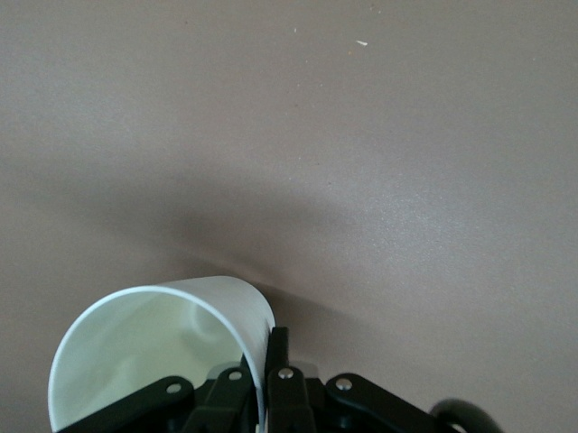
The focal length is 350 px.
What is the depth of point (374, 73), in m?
0.198
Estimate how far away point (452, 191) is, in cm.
19.5
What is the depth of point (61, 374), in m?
0.133
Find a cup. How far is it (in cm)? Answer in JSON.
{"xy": [143, 334], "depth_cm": 17.9}
